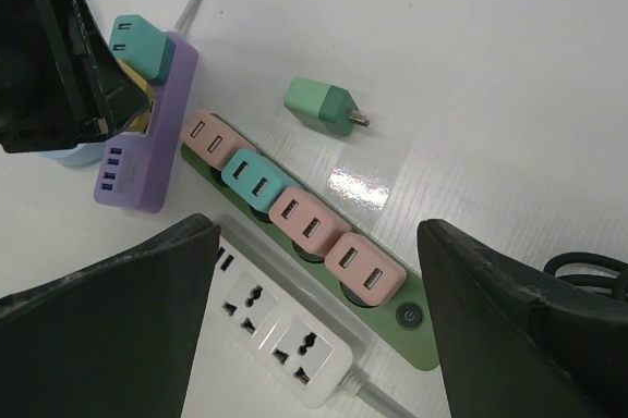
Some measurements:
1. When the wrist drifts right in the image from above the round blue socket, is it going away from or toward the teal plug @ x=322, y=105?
toward
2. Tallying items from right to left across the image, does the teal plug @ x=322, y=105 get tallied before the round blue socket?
yes
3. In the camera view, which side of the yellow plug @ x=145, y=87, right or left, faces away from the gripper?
left
